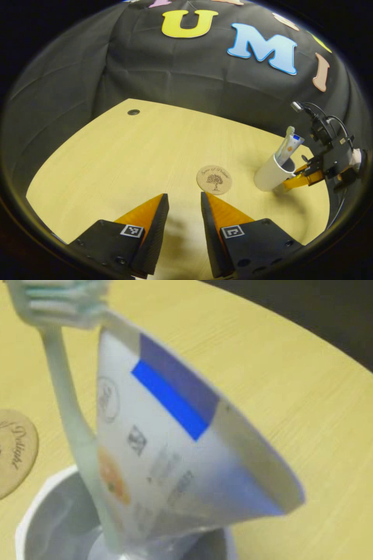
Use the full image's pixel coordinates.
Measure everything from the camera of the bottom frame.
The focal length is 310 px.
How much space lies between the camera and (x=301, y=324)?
0.429 m

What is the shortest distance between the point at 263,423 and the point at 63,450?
6.72 inches

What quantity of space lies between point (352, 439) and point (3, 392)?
1.124 feet

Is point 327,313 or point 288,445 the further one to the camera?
point 327,313

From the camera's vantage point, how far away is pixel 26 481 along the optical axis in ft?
0.674

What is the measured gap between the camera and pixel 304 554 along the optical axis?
0.193m

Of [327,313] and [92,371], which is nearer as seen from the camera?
[92,371]

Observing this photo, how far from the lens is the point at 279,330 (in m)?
0.374

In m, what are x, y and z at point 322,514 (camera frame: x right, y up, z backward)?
(0.111, -0.078, -0.216)

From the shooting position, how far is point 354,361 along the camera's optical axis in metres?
0.360

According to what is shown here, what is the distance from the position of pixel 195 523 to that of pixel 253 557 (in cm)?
15.7

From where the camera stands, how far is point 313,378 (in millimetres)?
320

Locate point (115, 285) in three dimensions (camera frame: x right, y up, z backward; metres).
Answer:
(-0.096, 0.243, -0.419)

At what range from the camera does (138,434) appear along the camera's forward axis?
0.060m

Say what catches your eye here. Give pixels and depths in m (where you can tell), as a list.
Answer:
- toothpaste tube (177, 443): 0.054 m
- desktop (352, 538): 0.205 m
- toothbrush (63, 361)

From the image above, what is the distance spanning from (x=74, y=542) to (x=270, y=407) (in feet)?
0.716

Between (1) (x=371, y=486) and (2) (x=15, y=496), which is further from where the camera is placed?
(1) (x=371, y=486)

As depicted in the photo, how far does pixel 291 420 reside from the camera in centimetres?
27.4
